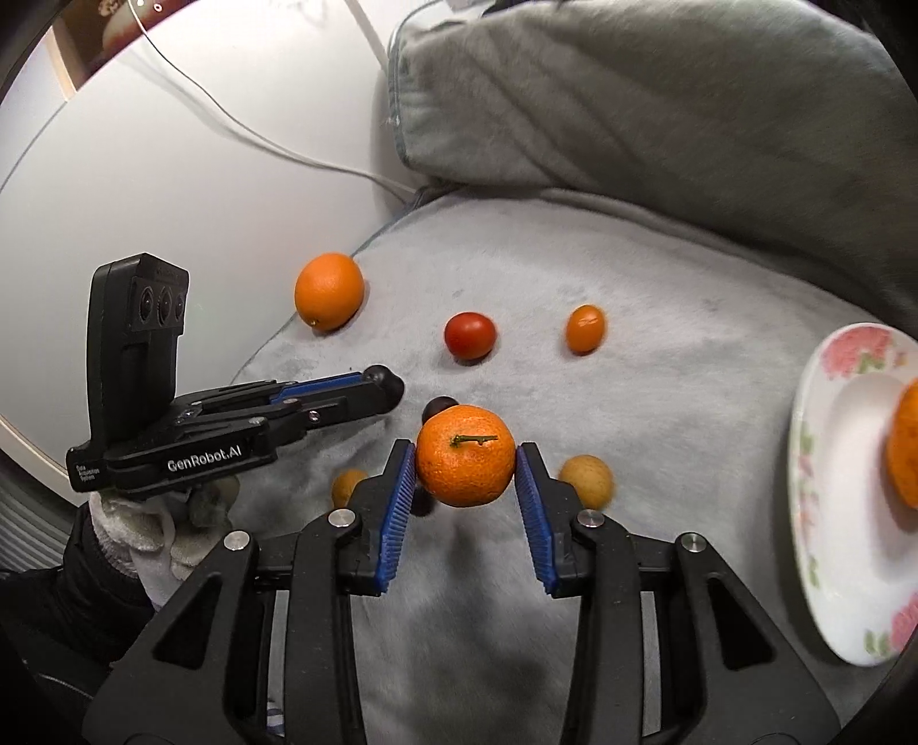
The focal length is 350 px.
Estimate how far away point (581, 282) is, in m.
0.232
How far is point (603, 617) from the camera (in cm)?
4.6
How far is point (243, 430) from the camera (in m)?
0.115
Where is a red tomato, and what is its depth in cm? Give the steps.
Location: (470, 334)
Endpoints: (444, 336), (496, 336)
Span in the image = 496 − 444 = 52 px
Actual span ≈ 3.2 cm
Depth = focal length × actual span ÷ span in the image = 350 × 3.2 ÷ 52 = 21.5 cm
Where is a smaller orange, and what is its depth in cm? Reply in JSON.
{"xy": [584, 332], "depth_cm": 19.1}
